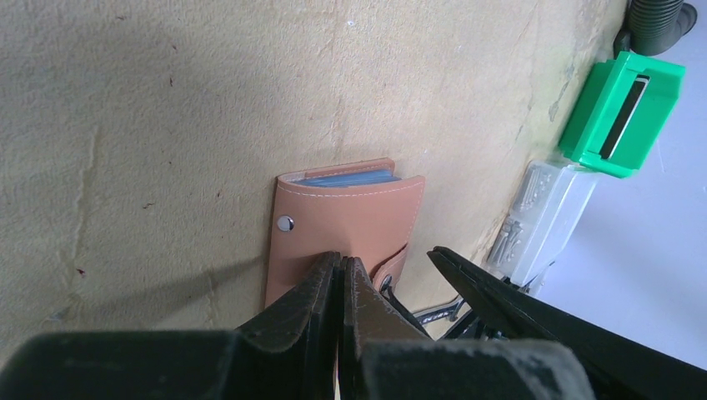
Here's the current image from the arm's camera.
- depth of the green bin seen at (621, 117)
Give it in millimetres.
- 391 mm
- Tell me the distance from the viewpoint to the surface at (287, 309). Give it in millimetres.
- 86 mm
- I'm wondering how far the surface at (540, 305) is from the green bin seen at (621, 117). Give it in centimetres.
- 34.4 cm
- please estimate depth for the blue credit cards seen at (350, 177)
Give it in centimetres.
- 16.0 cm
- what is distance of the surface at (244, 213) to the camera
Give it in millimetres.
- 132 mm
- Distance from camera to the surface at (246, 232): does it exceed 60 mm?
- yes
